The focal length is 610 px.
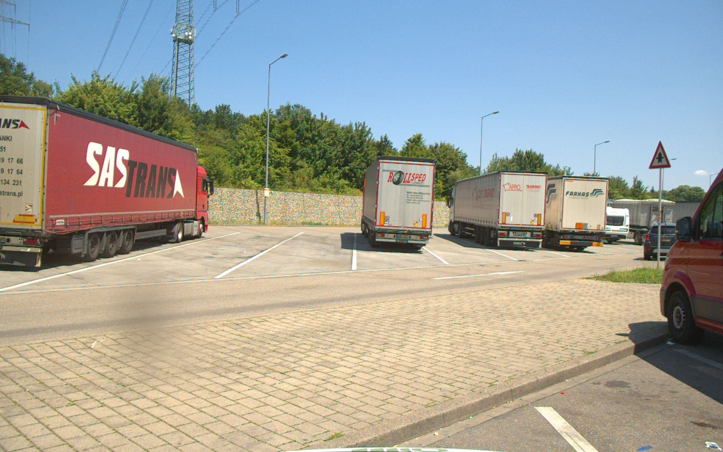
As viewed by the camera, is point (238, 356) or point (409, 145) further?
point (409, 145)

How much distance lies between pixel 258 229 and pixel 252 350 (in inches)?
1370

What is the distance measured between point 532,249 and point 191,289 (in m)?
24.4

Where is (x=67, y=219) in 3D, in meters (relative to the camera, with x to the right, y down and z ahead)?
(-7.76, -0.06, 15.71)

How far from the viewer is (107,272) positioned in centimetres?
1552

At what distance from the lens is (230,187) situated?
48136mm

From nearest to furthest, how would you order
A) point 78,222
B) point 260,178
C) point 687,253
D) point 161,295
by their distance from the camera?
point 687,253 → point 161,295 → point 78,222 → point 260,178

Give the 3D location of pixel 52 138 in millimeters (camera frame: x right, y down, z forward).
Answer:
(-7685, -1950, 14853)

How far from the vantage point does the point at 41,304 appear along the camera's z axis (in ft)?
33.6

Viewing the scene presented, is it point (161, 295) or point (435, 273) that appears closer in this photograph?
point (161, 295)

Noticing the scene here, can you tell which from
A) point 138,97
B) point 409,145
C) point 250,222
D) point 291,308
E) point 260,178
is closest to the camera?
point 291,308

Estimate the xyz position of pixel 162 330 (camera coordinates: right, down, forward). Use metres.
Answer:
(-2.42, 1.22, 7.16)

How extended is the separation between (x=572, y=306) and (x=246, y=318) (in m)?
5.60

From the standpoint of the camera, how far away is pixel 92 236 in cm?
1743

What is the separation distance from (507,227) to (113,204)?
2033cm

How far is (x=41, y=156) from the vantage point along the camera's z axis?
14.3m

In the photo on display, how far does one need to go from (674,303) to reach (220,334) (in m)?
6.12

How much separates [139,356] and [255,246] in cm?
2031

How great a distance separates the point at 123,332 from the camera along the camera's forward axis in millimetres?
6984

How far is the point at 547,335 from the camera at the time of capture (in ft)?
25.5

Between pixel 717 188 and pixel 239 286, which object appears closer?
pixel 717 188

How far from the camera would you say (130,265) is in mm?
17209

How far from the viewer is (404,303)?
1002 cm
